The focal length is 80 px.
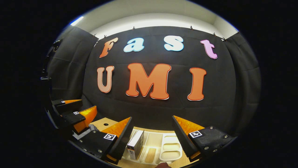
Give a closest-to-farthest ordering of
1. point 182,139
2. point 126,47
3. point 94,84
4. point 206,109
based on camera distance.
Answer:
1. point 182,139
2. point 206,109
3. point 126,47
4. point 94,84

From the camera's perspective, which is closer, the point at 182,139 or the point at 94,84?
the point at 182,139

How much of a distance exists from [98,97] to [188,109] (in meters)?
0.929

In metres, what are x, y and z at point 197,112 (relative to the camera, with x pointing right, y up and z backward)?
(0.402, -0.245, -0.505)

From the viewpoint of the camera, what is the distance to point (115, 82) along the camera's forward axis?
25.35 inches

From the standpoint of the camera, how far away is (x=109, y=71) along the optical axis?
65.4cm

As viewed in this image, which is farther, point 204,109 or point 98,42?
point 98,42

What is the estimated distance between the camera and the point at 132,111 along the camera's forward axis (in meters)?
0.630

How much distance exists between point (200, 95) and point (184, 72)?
0.242 m

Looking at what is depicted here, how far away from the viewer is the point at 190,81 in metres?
0.506

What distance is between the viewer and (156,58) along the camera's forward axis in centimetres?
55.9

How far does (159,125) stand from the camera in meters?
0.593

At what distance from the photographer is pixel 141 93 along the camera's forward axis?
1.936ft

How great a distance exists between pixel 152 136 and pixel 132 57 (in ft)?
2.222

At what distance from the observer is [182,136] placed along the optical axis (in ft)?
0.232

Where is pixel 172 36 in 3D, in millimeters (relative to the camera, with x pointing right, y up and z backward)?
(218, 539, -537)

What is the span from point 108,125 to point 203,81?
982 millimetres

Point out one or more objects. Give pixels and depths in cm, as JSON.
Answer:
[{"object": "white bookshelf", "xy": [149, 142], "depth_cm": 32.7}]
